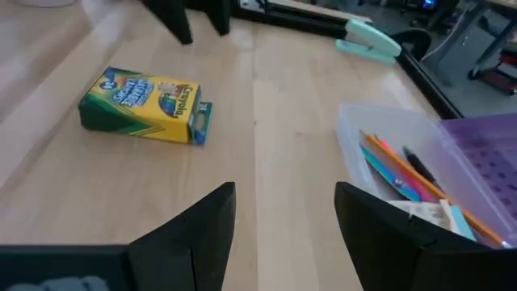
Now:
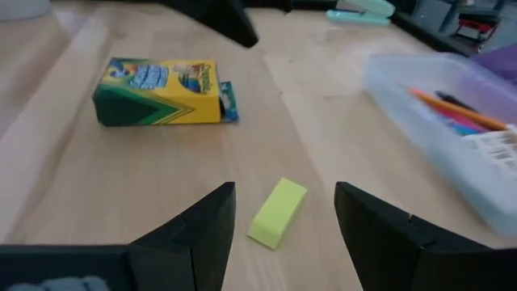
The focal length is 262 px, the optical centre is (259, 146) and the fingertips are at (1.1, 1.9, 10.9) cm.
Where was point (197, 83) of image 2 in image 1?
[173, 105]
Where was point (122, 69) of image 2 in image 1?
[112, 80]
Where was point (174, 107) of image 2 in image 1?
[146, 125]
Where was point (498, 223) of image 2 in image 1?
out of view
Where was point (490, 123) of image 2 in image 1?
[436, 192]
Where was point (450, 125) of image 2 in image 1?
[397, 186]
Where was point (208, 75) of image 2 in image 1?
[186, 98]
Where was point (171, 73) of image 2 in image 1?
[155, 91]
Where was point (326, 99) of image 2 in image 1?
[297, 135]
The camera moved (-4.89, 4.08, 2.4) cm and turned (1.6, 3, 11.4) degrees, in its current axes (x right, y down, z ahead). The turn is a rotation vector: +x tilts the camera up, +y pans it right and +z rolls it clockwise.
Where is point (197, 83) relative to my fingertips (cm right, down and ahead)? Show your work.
Same point in image 1: (173, 105)
Lens distortion: small
Without the rotation = (173, 105) rotated by (-1.6, -3, -11.4) degrees = (152, 131)
Disparity in y = 131 - 83 = 48 px
Pixels from centre = 131 - 146 = -15 px
Depth = (focal length * move down - pixels from centre * move ahead) / disparity = (262 * 4.08 - (-15) * 2.4) / 48 = (1068.96 - (-36)) / 48 = 1104.96 / 48 = 23.0 cm
Right of the camera = (x - centre x) * depth / focal length = (197 - 259) * 23.0 / 262 = -5.4 cm
Down from the camera = (y - centre y) * depth / focal length = (83 - 146) * 23.0 / 262 = -5.5 cm
From the fingertips = (right, down, depth) - fingertips = (-5.4, -5.5, 23.0) - (1.1, 1.9, 10.9) = (-6.5, -7.4, 12.1) cm
Between the fingers? no
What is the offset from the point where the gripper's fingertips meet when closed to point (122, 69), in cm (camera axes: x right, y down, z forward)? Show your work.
Same point in image 1: (112, 80)
Lens distortion: small
Without the rotation = (112, 80) rotated by (-1.6, -3, -11.4) degrees = (84, 118)
Disparity in y = 118 - 69 = 49 px
Pixels from centre = 118 - 146 = -28 px
Depth = (focal length * move down - pixels from centre * move ahead) / disparity = (262 * 4.08 - (-28) * 2.4) / 49 = (1068.96 - (-67.2)) / 49 = 1136.16 / 49 = 23.2 cm
Right of the camera: about -12.2 cm
Down from the camera: about -7.0 cm
From the fingertips = (right, down, depth) - fingertips = (-12.2, -7.0, 23.2) - (1.1, 1.9, 10.9) = (-13.3, -8.9, 12.3) cm
Between the fingers? no
